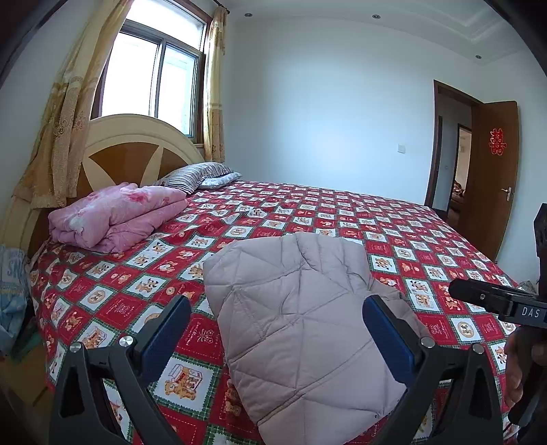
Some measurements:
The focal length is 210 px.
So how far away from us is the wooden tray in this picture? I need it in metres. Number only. Can't see any wooden tray
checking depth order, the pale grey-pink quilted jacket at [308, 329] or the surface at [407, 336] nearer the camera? surface at [407, 336]
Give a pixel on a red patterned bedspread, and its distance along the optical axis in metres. [410, 240], 0.695 metres
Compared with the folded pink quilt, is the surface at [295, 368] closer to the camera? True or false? True
